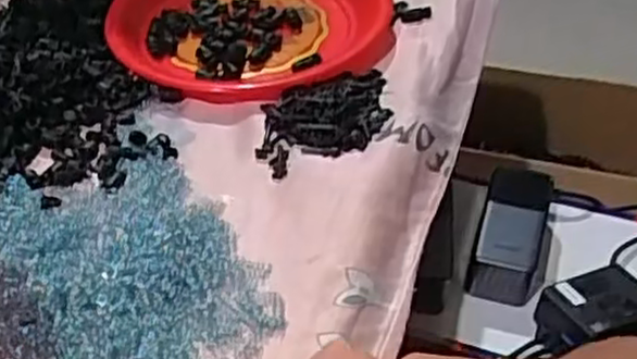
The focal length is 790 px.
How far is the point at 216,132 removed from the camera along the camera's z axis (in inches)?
25.81

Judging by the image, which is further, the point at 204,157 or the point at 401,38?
the point at 401,38

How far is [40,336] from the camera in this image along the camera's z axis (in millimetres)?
454

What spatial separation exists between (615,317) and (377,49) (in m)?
0.296

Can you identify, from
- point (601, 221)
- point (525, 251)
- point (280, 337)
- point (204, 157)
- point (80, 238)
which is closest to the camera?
point (280, 337)

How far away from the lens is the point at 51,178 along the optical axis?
1.928ft

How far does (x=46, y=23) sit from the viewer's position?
2.401ft

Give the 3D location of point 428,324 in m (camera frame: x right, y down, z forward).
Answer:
(0.093, 0.125, 0.687)

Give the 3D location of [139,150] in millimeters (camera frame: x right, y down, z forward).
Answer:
(-141, -23, 612)

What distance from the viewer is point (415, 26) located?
0.775 meters

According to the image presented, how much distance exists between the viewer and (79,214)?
55.2 cm

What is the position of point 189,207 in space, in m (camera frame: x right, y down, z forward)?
(-0.092, 0.020, 0.556)

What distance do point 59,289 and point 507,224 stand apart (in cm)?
40.8

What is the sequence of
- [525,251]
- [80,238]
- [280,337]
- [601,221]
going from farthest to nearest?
[601,221], [525,251], [80,238], [280,337]

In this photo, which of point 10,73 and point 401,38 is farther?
point 401,38

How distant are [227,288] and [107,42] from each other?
324mm

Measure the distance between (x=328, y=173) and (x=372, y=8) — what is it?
0.273 m

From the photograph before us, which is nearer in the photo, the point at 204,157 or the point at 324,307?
the point at 324,307

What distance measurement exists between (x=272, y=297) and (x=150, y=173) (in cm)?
15.4

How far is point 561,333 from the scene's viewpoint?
0.659 m

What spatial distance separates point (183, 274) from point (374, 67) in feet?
0.977

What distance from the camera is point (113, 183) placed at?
1.920 feet

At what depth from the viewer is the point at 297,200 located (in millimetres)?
571
